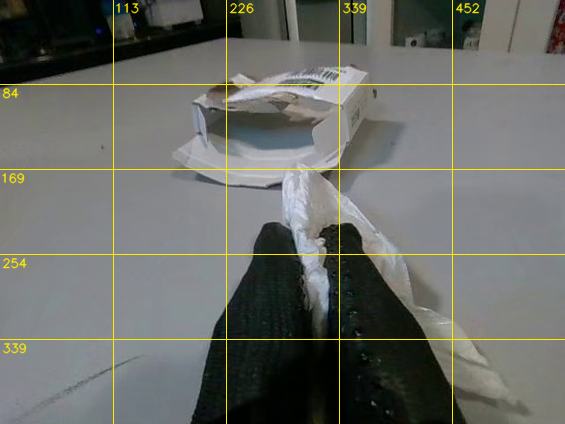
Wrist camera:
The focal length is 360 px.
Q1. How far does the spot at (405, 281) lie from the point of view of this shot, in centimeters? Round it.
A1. 11 cm, roughly.

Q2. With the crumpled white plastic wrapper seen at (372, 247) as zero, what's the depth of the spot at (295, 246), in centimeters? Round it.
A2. Looks like -3 cm.

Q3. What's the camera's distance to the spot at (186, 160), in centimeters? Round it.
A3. That's 23 cm.

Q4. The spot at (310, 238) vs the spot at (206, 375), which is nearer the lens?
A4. It looks like the spot at (206, 375) is nearer.

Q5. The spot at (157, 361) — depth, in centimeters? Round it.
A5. I'd say 12 cm.

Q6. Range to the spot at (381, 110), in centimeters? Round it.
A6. Maybe 29 cm.

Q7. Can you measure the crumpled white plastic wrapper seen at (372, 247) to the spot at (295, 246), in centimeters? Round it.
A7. Estimated: 4 cm.

